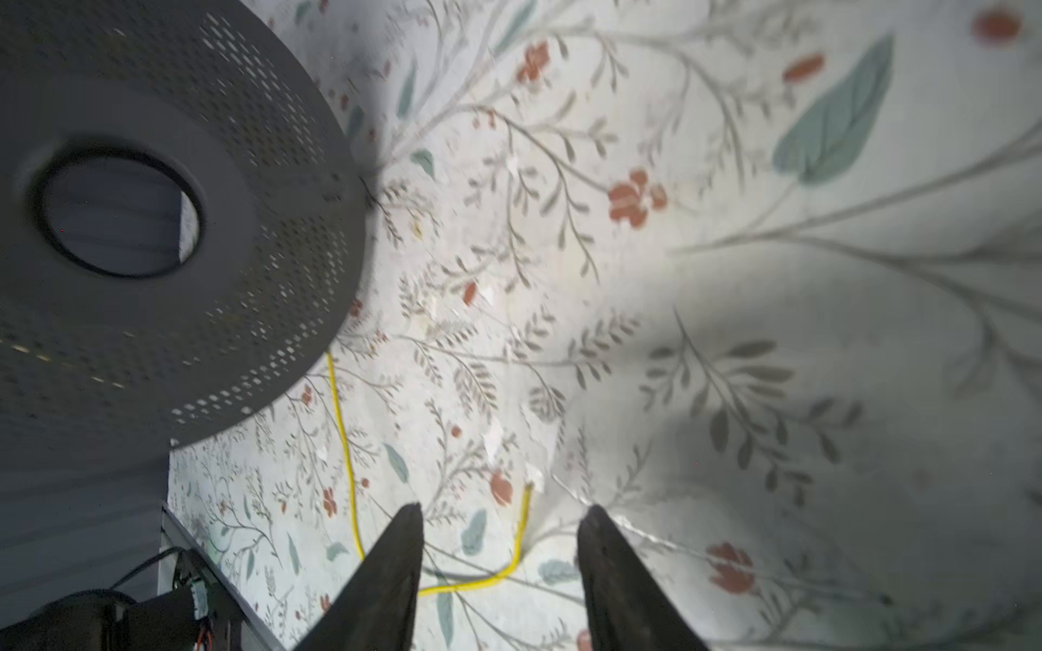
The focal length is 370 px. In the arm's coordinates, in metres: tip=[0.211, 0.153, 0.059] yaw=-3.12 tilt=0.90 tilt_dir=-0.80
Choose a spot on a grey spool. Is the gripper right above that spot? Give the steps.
Grey spool: at (139, 362)
Spot straight below the gripper: (581, 484)
Error right in the image ≈ -0.145 m
Error up in the image ≈ 0.041 m
Image right, in the arm's axes = (cos(yaw), sin(yaw)) = (cos(-3.12), sin(-3.12)) = (-1.000, -0.022)
Image up, in the arm's axes = (-sin(yaw), cos(yaw)) = (0.022, -1.000)
Move = error right × image right + error up × image up = -0.145 × (-1.000, -0.022) + 0.041 × (0.022, -1.000) = (0.146, -0.038) m
Goal = tip + move = (0.211, 0.153) + (0.146, -0.038) = (0.357, 0.115) m
Length of the move = √(0.146² + (-0.038)²) = 0.151 m
Lined up (within 0.02 m)? 0.151 ≥ 0.02, so no
